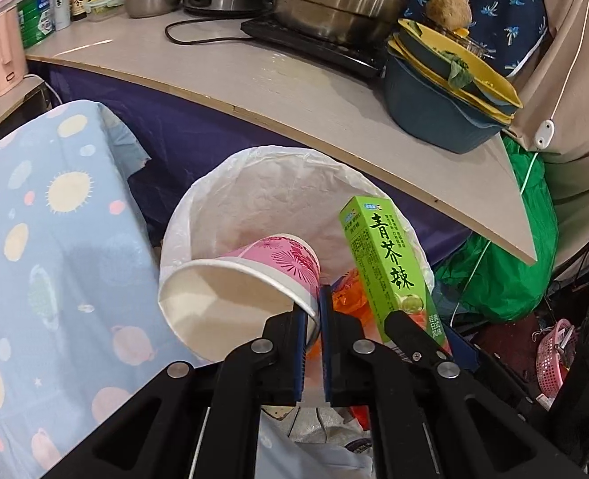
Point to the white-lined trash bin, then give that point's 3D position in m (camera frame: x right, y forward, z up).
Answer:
(276, 183), at (-0.021, 0.317, 0.066)

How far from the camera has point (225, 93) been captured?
0.318 meters

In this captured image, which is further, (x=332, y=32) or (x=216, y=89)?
(x=332, y=32)

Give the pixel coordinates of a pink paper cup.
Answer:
(240, 284)

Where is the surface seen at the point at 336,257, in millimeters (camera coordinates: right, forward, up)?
(60, 389, -26)

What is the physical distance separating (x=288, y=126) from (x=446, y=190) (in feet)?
0.721

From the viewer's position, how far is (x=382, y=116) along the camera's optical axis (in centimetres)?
37.2

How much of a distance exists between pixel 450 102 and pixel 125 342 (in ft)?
1.439

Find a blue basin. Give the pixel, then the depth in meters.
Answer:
(437,110), 0.300 meters

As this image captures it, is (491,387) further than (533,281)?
No

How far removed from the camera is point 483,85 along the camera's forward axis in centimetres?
23.6

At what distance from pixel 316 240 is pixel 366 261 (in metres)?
0.204

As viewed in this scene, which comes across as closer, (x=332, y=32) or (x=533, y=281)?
(x=332, y=32)

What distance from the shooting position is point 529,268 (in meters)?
0.416

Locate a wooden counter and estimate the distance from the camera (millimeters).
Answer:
[267, 80], 356 millimeters

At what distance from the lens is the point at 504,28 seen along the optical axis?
353mm

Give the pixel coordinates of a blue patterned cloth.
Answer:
[45, 244]

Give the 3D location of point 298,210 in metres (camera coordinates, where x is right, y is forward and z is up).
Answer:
(0.005, 0.360, 0.038)

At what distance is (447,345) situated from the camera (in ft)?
0.534

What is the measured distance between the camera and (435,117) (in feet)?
1.021

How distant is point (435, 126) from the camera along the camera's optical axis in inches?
12.92

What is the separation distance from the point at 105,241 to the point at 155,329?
10.4cm
